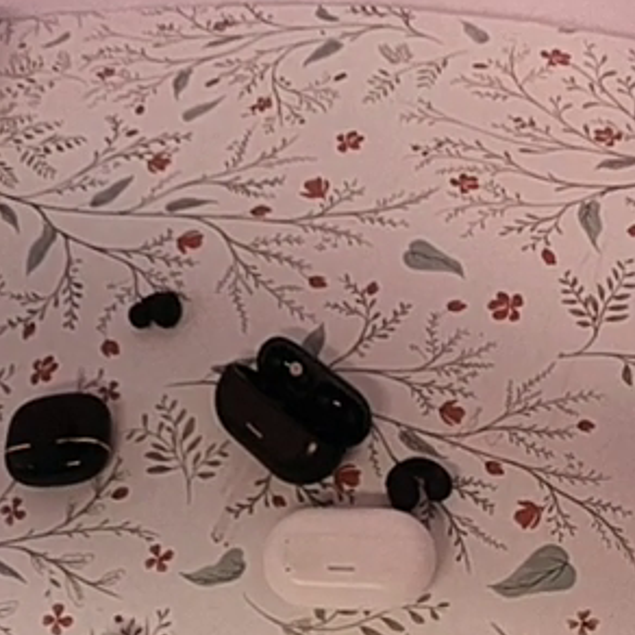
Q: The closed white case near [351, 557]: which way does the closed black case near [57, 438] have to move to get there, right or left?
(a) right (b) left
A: (a)
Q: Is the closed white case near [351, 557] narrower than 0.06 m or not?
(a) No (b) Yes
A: (b)
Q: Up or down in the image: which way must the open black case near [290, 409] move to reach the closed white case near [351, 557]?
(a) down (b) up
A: (a)
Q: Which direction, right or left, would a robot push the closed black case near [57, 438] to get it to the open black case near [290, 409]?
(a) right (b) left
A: (a)
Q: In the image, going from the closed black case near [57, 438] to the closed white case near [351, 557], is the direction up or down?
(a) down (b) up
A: (a)
